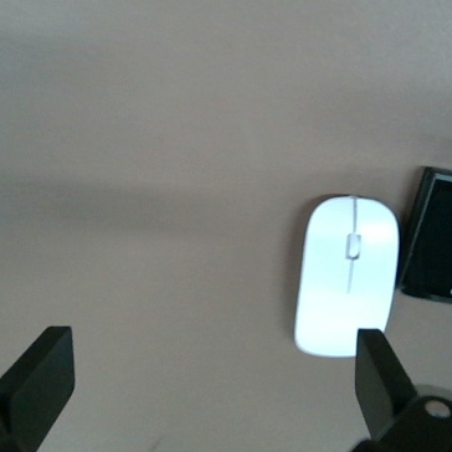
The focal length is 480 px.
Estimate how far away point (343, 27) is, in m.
0.273
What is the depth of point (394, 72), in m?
0.281
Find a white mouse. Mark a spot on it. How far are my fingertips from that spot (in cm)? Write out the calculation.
Where the fingertips would meet: pixel (214, 355), depth: about 16.4 cm
White mouse: pixel (347, 288), depth: about 29.3 cm
Ahead = object depth - fingertip depth = 29.3 - 16.4 = 12.9 cm
Right of the fingertips: about 7.3 cm
Down from the fingertips: about 0.8 cm
Total distance = sqrt(ahead^2 + right^2 + down^2) = sqrt(12.9^2 + 7.3^2 + 0.8^2) = 14.8 cm
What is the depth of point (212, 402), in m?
0.340
